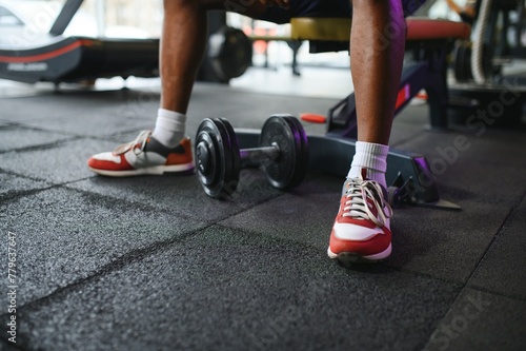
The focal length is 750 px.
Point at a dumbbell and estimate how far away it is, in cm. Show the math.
Pixel: (268, 154)
Edges: (196, 159), (307, 149)
Apparent size = sqrt((307 - 196)**2 + (159 - 149)**2) = 111 px
Physical size ~ 27.4 cm
Depth = focal length * physical size / apparent size = 750 * 27.4 / 111 = 185.1 cm
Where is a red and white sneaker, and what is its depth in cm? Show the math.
Pixel: (143, 158)
Edges: (87, 163), (191, 154)
Apparent size = sqrt((191 - 87)**2 + (163 - 154)**2) = 104 px
Physical size ~ 27.9 cm
Depth = focal length * physical size / apparent size = 750 * 27.9 / 104 = 201.2 cm
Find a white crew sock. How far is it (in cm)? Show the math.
Pixel: (370, 161)
Edges: (363, 141), (382, 186)
Apparent size = sqrt((382 - 363)**2 + (186 - 141)**2) = 49 px
Physical size ~ 10.1 cm
Depth = focal length * physical size / apparent size = 750 * 10.1 / 49 = 154.6 cm
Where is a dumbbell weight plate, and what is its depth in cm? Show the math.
Pixel: (217, 157)
Edges: (214, 118), (220, 196)
Apparent size = sqrt((220 - 214)**2 + (196 - 118)**2) = 78 px
Physical size ~ 18.4 cm
Depth = focal length * physical size / apparent size = 750 * 18.4 / 78 = 176.9 cm
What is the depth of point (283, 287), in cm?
140.5
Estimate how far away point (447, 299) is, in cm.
137.5
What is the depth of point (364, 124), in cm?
159.0
